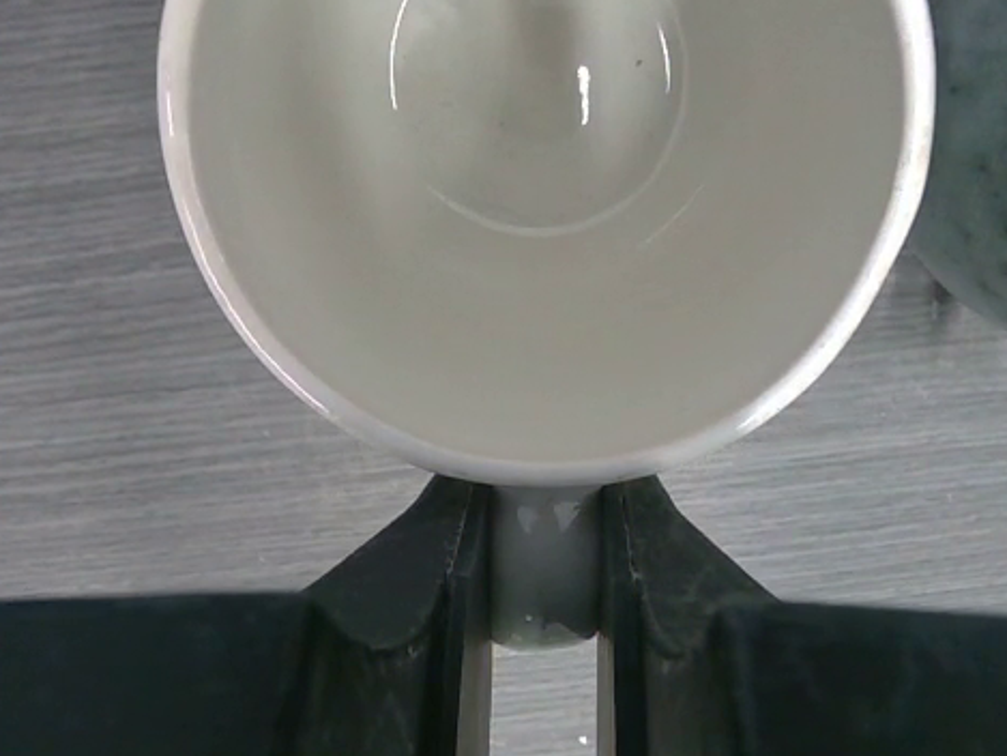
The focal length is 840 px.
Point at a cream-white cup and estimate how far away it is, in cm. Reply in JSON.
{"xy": [544, 129], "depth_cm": 14.2}
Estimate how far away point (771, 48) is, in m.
0.111
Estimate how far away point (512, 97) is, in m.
0.141
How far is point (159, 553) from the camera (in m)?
0.218
